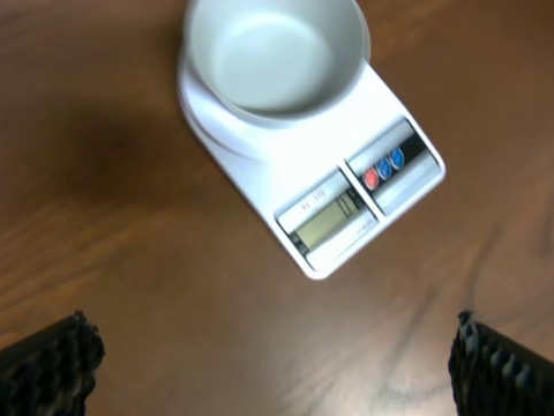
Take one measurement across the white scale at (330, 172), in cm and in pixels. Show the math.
Real size ≈ 15.1 cm
Edges: (234, 183), (374, 72)
Size in pixels = √((374 − 234)² + (183 − 72)²) = 179 px
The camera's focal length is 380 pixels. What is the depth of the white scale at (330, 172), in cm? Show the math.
Depth = focal length × real size / size in pixels = 380 × 15.1 / 179 = 32.1 cm
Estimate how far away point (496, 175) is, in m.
0.336
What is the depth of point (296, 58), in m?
0.292
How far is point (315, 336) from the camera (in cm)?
29.7
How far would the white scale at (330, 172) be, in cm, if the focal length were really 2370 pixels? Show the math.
Depth = focal length × real size / size in pixels = 2370 × 15.1 / 179 = 199.9 cm
